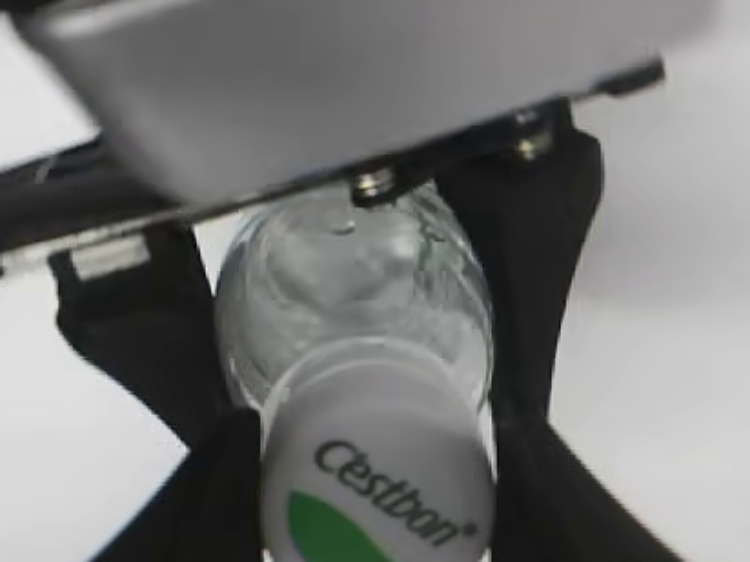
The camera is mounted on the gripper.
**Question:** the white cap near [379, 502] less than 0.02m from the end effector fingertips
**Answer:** yes

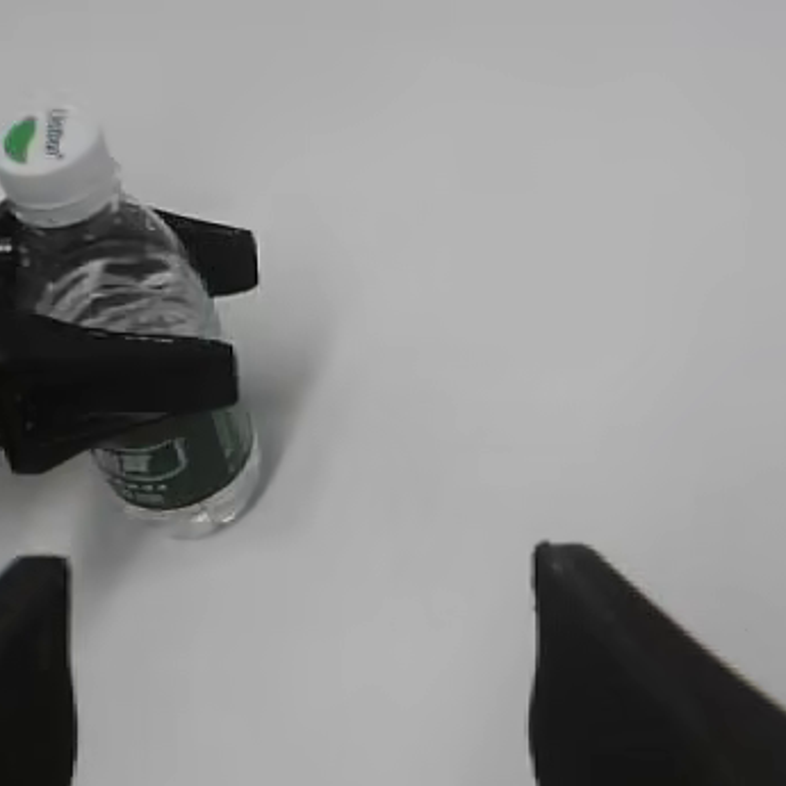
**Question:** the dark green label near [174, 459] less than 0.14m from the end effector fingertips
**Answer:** no

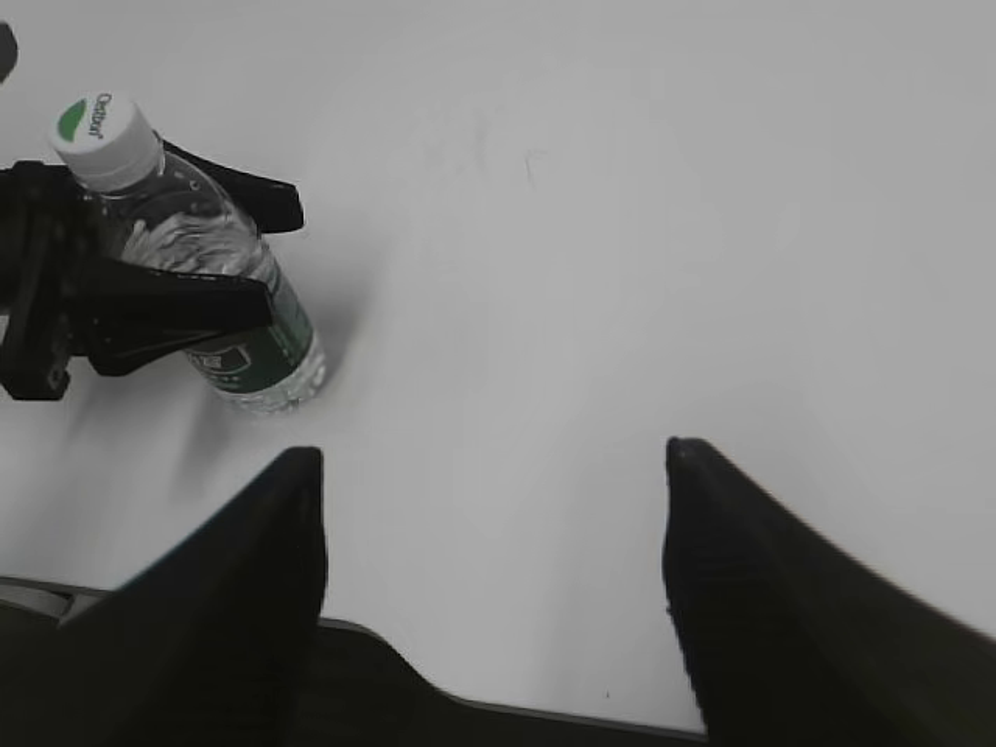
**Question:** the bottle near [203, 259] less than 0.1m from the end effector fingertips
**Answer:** no

